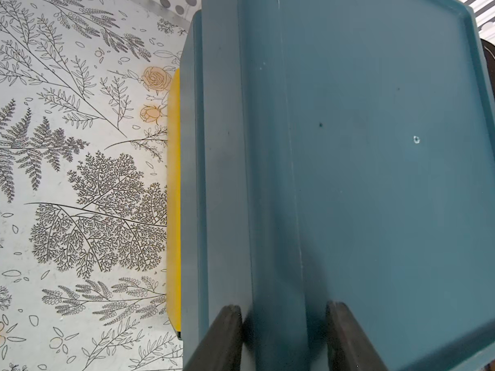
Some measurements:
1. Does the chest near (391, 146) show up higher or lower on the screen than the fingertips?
Higher
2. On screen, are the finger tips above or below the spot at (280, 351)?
Above
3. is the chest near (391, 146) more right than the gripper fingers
Yes
